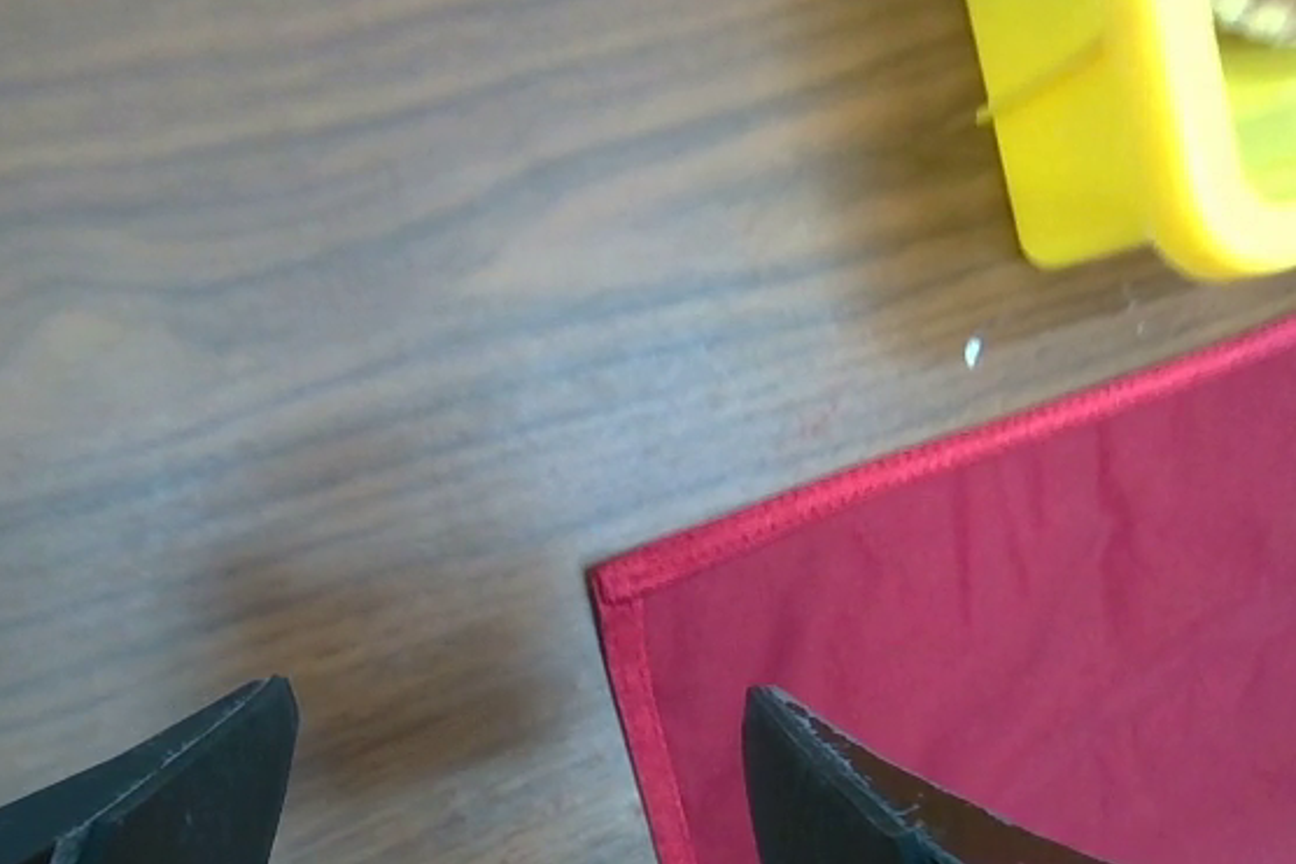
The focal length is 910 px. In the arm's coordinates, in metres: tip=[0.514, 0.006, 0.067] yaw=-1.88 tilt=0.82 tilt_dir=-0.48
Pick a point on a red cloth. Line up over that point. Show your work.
Red cloth: at (1040, 604)
Spot straight below the gripper: (481, 658)
Gap right in the picture ≈ 0.142 m
Gap up in the picture ≈ 0.010 m
Picture right, in the arm's axes = (cos(yaw), sin(yaw)) = (cos(-1.88), sin(-1.88)) = (-0.304, -0.953)
Picture up, in the arm's axes = (-sin(yaw), cos(yaw)) = (0.953, -0.304)
Move = gap right * picture right + gap up * picture up = 0.142 * (-0.304, -0.953) + 0.010 * (0.953, -0.304) = (-0.034, -0.138) m
Target = tip + move = (0.514, 0.006) + (-0.034, -0.138) = (0.480, -0.132) m
Distance to move = sqrt((-0.034)^2 + (-0.138)^2) = 0.142 m
Lined up to begin with (within 0.02 m)? 0.142 >= 0.02, so no
